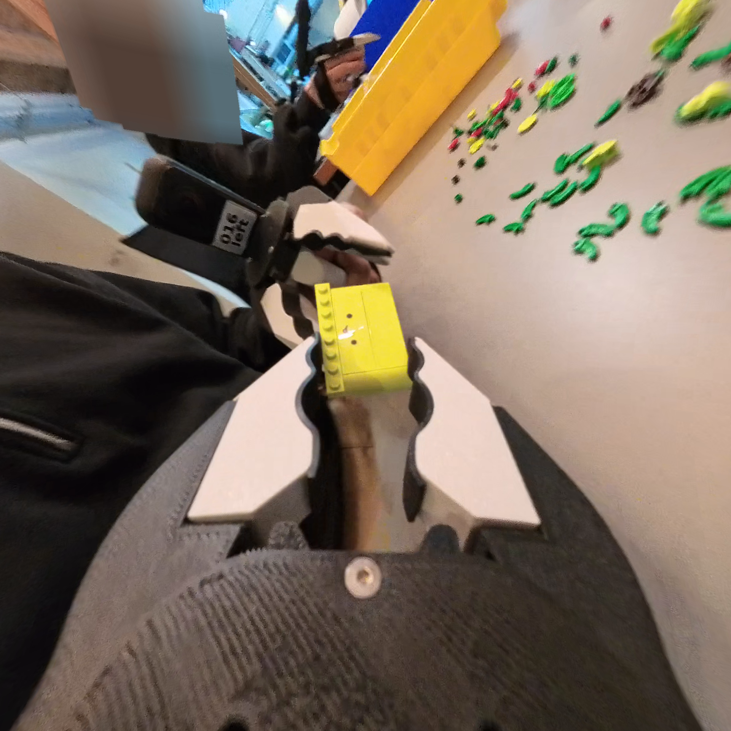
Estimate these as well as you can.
The depth of the spot at pixel x=50, y=370 is 22.3 cm.
Along the camera's viewing axis, the spot at pixel x=161, y=274 is 307.0 cm out.
Between the spot at pixel x=556, y=195 and the spot at pixel x=564, y=96, the object deeper in the scene is the spot at pixel x=564, y=96.
